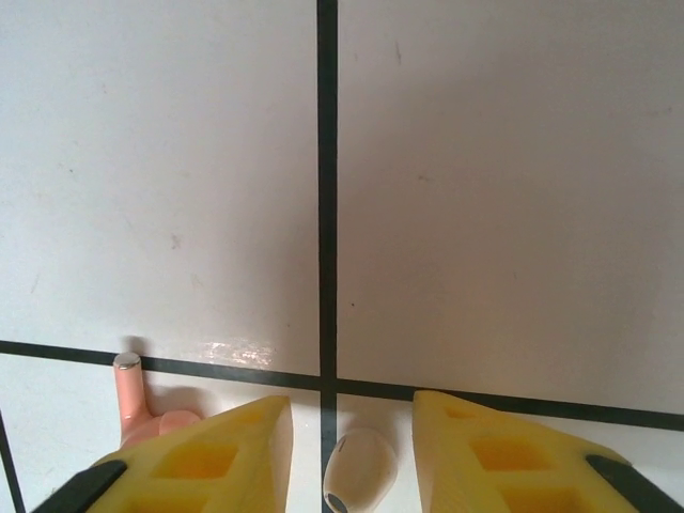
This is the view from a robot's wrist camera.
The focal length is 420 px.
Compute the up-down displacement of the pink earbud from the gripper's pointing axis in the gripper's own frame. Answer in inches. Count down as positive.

0.4

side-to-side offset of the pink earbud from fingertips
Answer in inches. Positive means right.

-2.0

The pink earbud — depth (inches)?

4.1

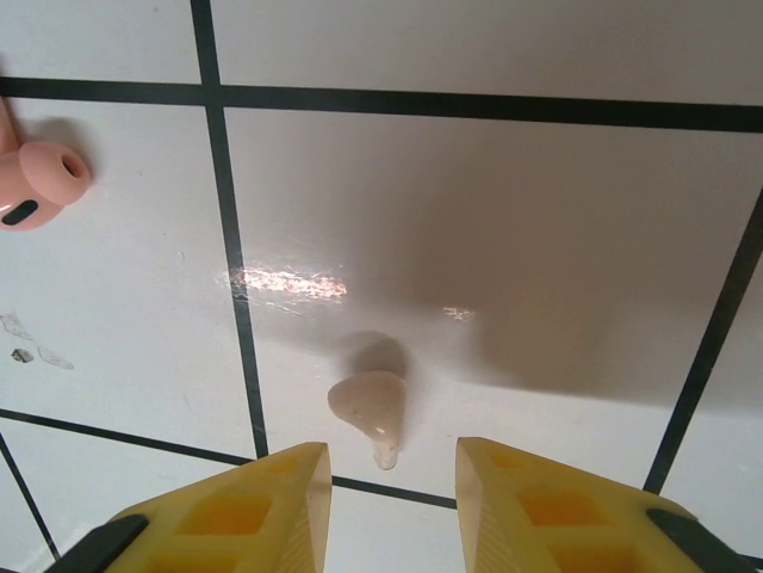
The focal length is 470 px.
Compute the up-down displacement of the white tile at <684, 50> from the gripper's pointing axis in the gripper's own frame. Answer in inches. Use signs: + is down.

-2.9

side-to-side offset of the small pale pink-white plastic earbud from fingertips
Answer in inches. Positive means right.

-2.8

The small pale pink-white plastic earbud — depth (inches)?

3.8

